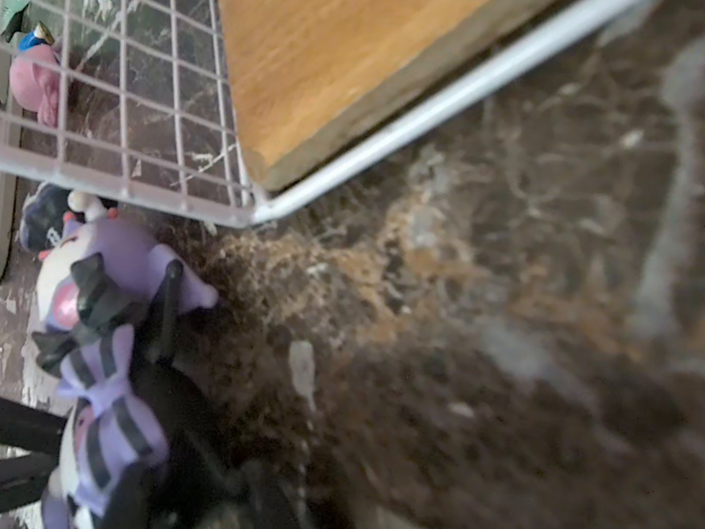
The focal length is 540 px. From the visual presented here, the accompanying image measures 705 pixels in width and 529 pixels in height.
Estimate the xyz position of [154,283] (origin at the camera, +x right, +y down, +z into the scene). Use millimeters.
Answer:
(-47, 5, 122)

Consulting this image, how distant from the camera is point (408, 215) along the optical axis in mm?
99

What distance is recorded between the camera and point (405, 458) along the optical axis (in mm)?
95

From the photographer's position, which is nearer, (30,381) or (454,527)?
(454,527)

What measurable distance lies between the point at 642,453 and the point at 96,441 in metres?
0.081

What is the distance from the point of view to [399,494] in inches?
3.75

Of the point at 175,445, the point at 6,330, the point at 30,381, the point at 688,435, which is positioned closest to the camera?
the point at 688,435

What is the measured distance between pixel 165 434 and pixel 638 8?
0.095 meters

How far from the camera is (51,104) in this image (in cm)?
20.7

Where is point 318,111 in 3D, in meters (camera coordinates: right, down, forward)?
(-0.006, -0.025, 0.096)

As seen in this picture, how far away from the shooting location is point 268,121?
4.10 inches

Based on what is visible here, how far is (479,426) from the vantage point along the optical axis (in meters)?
0.088

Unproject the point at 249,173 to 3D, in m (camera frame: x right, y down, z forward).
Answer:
(-0.021, -0.017, 0.107)

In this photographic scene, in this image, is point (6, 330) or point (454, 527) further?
point (6, 330)

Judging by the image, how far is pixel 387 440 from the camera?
0.319 feet

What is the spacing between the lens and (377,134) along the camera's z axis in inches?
3.81

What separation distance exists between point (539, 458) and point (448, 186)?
0.037 meters

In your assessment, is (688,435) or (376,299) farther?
(376,299)

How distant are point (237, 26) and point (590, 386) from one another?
89 millimetres

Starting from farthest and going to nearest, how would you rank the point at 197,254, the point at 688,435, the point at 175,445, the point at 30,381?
the point at 30,381
the point at 197,254
the point at 175,445
the point at 688,435

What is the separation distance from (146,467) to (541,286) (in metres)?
0.066

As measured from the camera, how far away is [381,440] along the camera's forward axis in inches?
3.86
